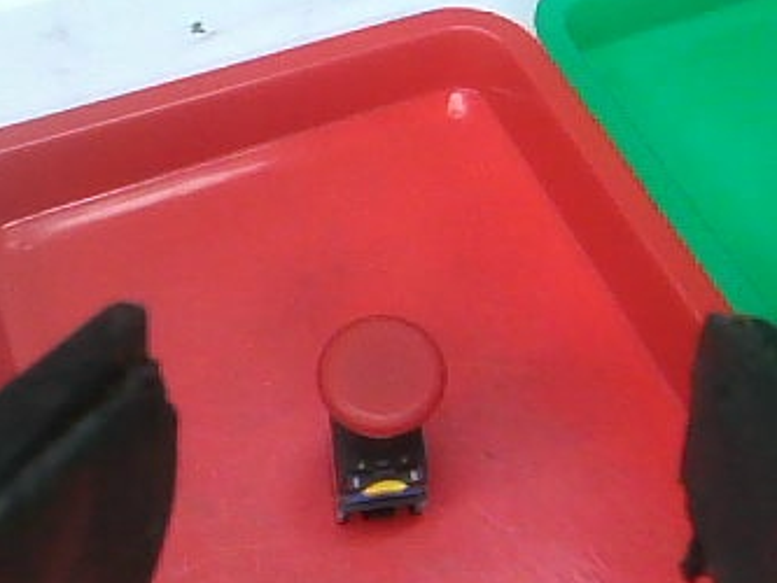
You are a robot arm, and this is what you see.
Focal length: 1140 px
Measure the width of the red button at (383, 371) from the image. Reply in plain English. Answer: I'd say 4 cm.
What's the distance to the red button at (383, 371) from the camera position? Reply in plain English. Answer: 34 cm, roughly.
